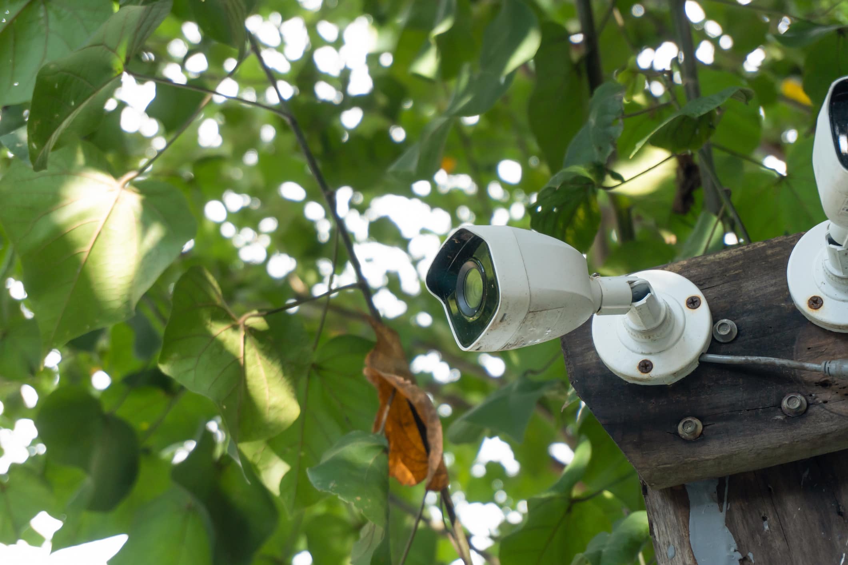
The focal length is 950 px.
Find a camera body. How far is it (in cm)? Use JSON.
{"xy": [509, 286], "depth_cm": 43.7}
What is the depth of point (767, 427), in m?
0.471
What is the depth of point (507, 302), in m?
0.437
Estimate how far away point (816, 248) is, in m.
0.479
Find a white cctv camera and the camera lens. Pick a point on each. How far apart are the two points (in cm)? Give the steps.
White cctv camera: at (563, 299), depth ≈ 44.8 cm
Camera lens: at (470, 288), depth ≈ 46.9 cm
Offset in the image plane ≈ 4.3 cm
Depth offset = 46.9 − 44.8 = 2.1 cm
Distance = √(offset in the image plane² + depth offset²) = √(4.3² + 2.1²) = 4.8 cm
